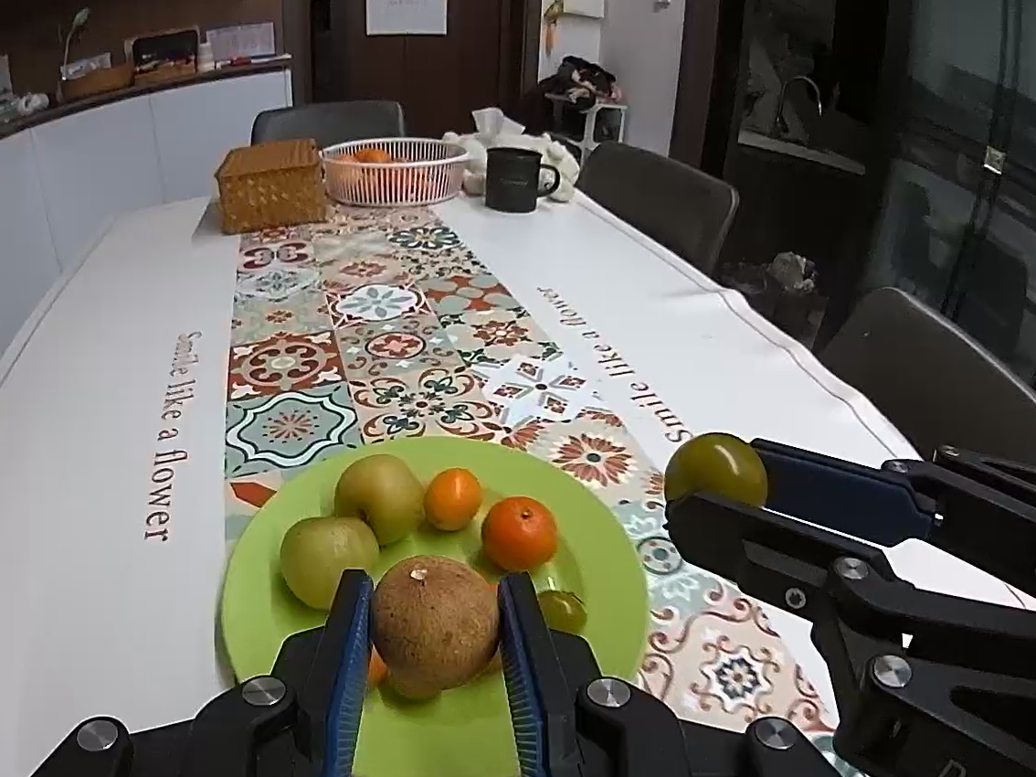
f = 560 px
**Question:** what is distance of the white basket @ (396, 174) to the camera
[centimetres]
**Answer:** 77.8 cm

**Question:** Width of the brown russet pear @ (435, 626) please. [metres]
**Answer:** 0.025 m

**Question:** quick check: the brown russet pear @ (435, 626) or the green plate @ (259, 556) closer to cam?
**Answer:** The brown russet pear

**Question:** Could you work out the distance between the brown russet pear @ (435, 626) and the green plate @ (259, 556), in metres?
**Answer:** 0.210 m

